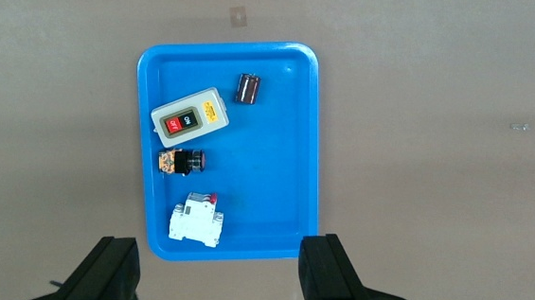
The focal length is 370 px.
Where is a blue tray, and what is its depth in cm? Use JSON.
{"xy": [261, 158], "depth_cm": 57.9}
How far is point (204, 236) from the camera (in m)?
0.555
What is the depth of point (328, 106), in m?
0.569
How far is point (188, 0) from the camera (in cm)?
54.3
